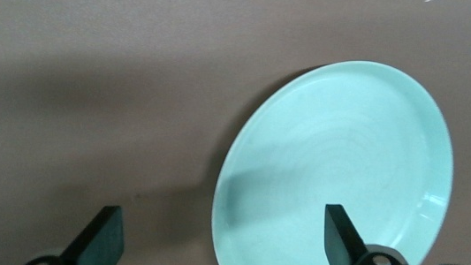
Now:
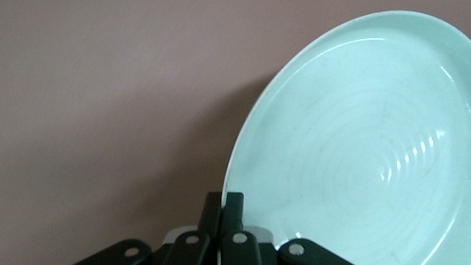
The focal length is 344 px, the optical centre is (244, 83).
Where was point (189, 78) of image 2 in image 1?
out of view
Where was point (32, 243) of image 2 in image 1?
[152, 46]
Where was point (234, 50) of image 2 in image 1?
out of view
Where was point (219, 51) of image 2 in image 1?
out of view
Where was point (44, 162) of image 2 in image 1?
out of view
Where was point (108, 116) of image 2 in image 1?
out of view
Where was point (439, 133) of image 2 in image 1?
moved
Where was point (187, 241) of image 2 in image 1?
on the gripper
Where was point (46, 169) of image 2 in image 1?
out of view
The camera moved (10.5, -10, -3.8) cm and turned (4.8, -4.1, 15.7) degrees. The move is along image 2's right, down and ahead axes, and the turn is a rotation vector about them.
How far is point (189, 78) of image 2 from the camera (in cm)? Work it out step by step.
In image 1: out of view, so can't triangulate
Depth ~ 26.3 cm
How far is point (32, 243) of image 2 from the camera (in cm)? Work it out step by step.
In image 1: (152, 46)
Lens distortion: small
Corrected for the turn = (152, 46) rotated by (-4.8, 4.1, -15.7) degrees = (175, 97)
Shift in y = 97 - 243 = -146 px
Pixels from centre = 97 - 83 = 14 px
Depth = (focal length * move down - pixels from centre * move ahead) / shift = (344 * (-10) - 14 * (-3.8)) / (-146) = (-3440 - (-53.2)) / (-146) = -3386.8 / (-146) = 23.2 cm
